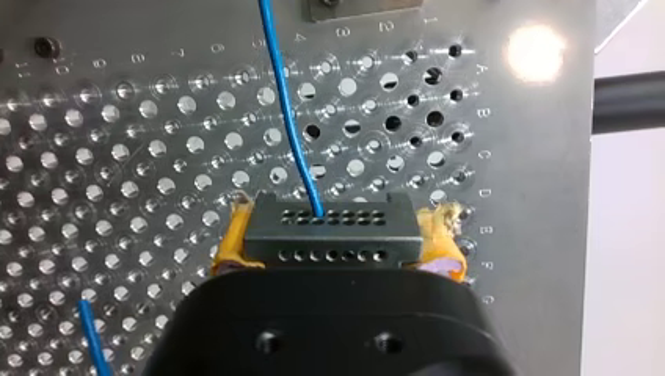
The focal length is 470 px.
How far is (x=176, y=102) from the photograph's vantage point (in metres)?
0.235

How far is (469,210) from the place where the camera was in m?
0.239

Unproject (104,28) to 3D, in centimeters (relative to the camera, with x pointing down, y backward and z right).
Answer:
(-7.9, -22.7, -10.9)

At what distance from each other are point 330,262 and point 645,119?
0.218m

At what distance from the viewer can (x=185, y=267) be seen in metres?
0.261

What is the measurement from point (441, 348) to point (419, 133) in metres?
0.170

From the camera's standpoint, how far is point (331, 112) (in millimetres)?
230

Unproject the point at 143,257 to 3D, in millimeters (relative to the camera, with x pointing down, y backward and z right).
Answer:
(36, -262, -104)

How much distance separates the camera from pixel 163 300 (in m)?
0.269

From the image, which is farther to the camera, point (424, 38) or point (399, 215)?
point (424, 38)

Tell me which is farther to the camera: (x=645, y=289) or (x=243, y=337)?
(x=645, y=289)

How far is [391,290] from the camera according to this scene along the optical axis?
0.082m

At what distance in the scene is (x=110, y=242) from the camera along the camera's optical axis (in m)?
0.260

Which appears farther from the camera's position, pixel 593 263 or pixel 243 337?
pixel 593 263

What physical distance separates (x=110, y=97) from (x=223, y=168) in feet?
0.214

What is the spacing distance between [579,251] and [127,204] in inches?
9.35

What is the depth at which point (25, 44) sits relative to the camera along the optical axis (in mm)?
232

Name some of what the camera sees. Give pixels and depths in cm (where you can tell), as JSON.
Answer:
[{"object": "blue cable", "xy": [287, 118]}, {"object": "dark grey connector", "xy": [327, 227], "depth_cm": 11.6}]
